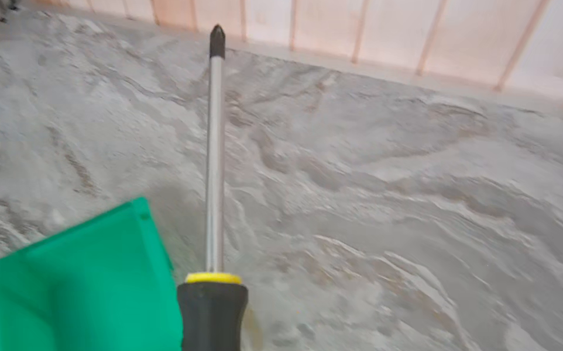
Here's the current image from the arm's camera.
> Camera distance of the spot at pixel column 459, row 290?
31.2 centimeters
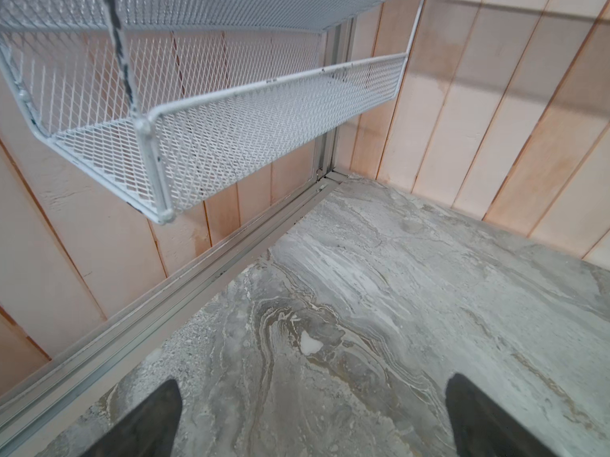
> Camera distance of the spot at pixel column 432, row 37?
35.6 centimeters
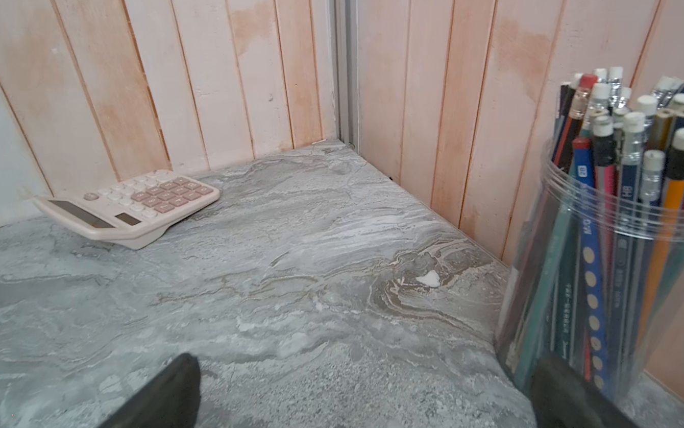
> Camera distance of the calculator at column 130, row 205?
43.6 centimeters
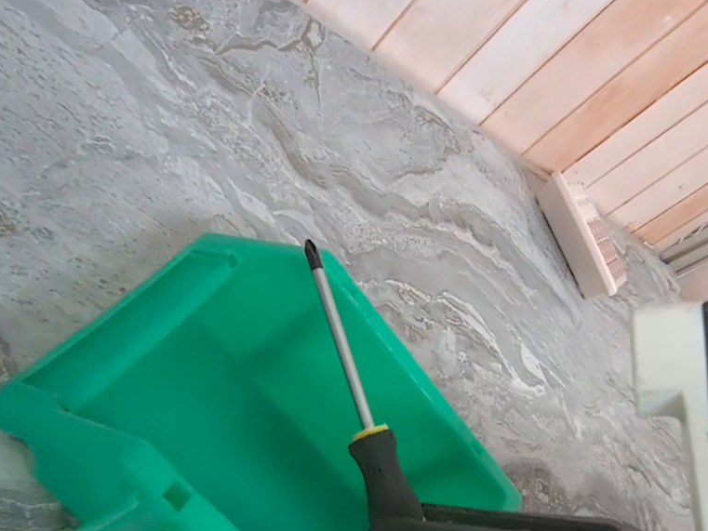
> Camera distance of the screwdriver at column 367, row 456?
20.8 centimeters
